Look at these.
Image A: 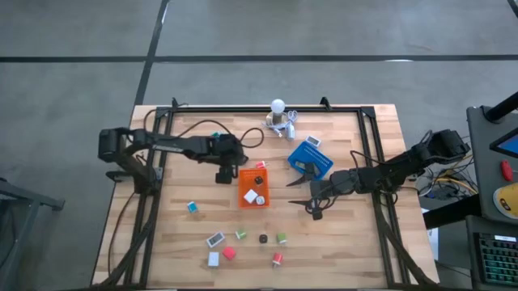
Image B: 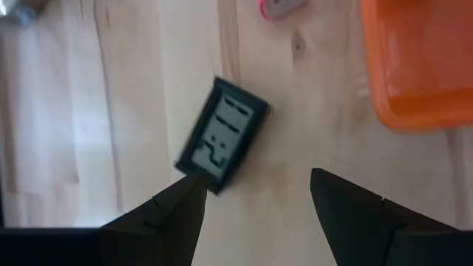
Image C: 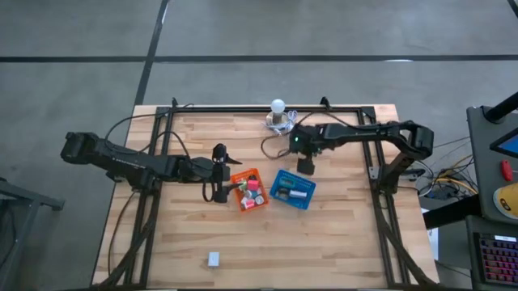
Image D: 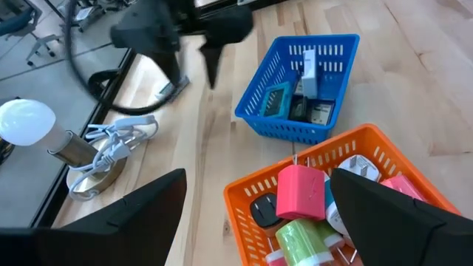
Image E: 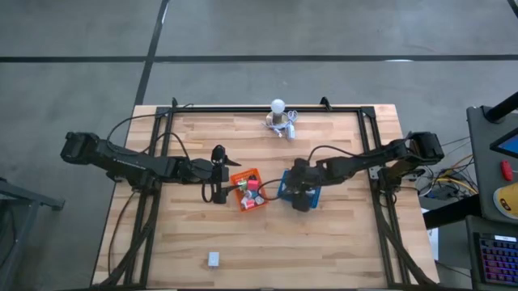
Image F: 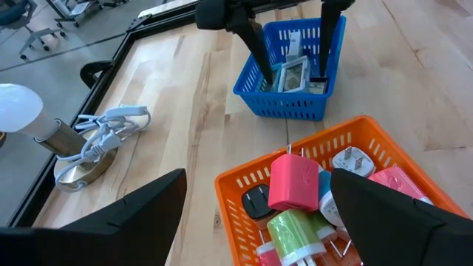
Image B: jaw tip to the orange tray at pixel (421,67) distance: 3.8in
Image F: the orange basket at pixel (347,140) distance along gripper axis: 4.5in
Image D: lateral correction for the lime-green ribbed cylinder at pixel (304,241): right
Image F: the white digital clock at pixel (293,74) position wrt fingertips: right 2.2in, up 1.0in, forward 8.1in
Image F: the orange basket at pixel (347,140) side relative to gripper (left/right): right
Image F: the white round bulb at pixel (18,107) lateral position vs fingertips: left 10.4in
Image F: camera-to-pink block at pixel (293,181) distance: 7.1in
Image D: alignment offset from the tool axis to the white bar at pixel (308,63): right 3.1in, up 1.5in
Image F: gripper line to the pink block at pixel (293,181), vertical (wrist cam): down 1.5in
